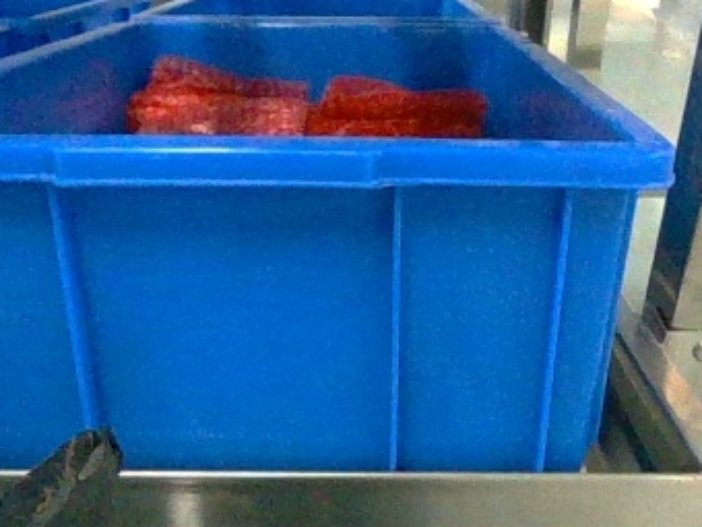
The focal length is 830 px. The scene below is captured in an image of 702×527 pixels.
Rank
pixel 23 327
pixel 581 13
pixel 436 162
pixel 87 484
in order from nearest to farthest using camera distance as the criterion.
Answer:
pixel 87 484
pixel 436 162
pixel 23 327
pixel 581 13

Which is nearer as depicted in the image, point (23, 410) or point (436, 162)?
point (436, 162)

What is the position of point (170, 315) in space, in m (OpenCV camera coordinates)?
(-0.075, 0.022, 0.346)

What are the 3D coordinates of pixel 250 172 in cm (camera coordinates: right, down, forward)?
(-3.7, -3.3, 30.8)

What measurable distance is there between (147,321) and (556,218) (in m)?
0.172

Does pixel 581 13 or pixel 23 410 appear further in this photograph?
pixel 581 13

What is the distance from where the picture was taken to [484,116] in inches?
26.95

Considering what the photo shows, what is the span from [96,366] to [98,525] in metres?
0.278

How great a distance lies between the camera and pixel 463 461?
377 mm

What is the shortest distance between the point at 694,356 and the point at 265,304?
0.281m

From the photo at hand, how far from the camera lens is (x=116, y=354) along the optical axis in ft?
1.169

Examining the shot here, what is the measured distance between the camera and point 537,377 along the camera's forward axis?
355mm

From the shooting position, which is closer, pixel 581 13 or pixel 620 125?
pixel 620 125

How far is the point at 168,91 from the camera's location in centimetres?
71.2

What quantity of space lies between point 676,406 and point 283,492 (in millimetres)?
203

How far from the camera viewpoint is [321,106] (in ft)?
2.259

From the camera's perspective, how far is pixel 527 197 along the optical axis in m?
0.318

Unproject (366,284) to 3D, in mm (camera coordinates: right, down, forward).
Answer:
(6, 9, 337)

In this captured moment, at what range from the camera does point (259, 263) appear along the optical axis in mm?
334

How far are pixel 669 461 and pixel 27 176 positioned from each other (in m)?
0.316

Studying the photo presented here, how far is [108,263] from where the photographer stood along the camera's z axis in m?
0.338

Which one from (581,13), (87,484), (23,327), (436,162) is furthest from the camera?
(581,13)

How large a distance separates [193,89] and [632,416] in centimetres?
45.7
